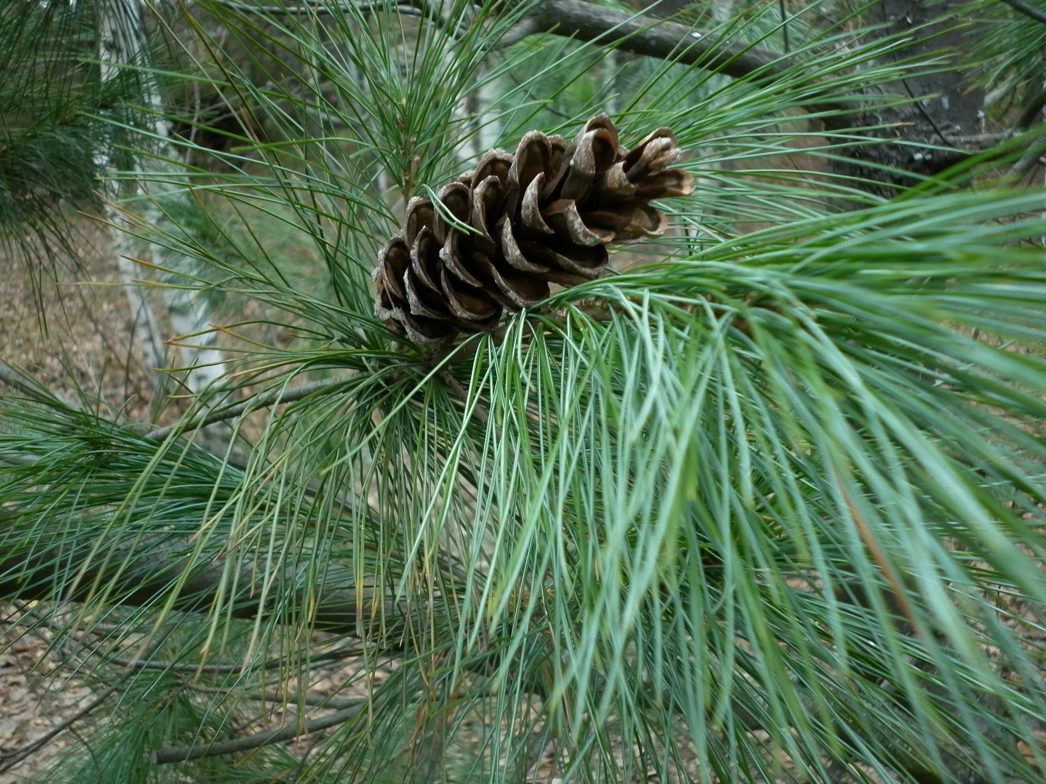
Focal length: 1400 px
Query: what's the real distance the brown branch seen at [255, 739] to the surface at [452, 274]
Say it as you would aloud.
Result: Fifty-three centimetres.
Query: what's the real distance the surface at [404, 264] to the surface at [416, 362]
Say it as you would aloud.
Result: Six centimetres.
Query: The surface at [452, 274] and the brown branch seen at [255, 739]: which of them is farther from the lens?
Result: The brown branch seen at [255, 739].
